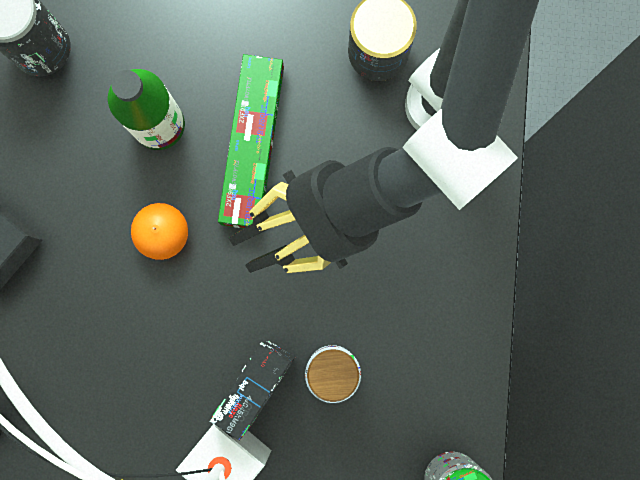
Measured in 3D, the distance from the bottle @ <146, 108> to the can @ <381, 38> is 0.270 m.
The distance from the camera to pixel <272, 118> is 1.156 m.
Pixel <415, 93> and pixel <237, 126> are 0.213 m apart.
The distance from the camera to the can @ <381, 38> is 1.091 m.
Judging by eye, the jar @ <332, 374> is 1.045 m from the camera.
The bottle @ <146, 108> is at a depth of 1.037 m.
